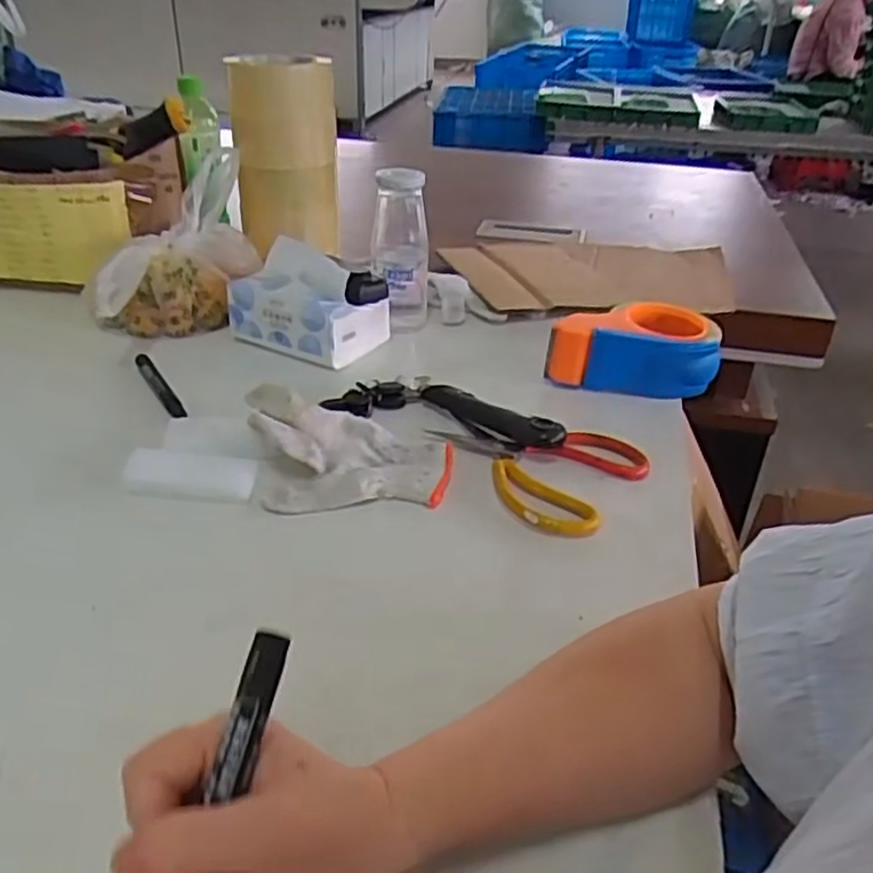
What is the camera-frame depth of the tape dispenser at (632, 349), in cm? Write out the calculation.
Opposite edges: (549, 338), (721, 360)
Actual span across the line of sight ≈ 16.8 cm
Span in pixels = √((721 − 549)² + (360 − 338)²) = 173 px
Focal length ≈ 790 px
Distance = focal length × actual span ÷ span in pixels = 790 × 16.8 ÷ 173 = 76.7 cm
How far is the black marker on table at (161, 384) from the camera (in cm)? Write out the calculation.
Opposite edges: (136, 354), (182, 418)
Actual span across the line of sight ≈ 7.2 cm
Span in pixels = √((182 − 136)² + (418 − 354)²) = 79 px
Distance = focal length × actual span ÷ span in pixels = 790 × 7.2 ÷ 79 = 72.0 cm
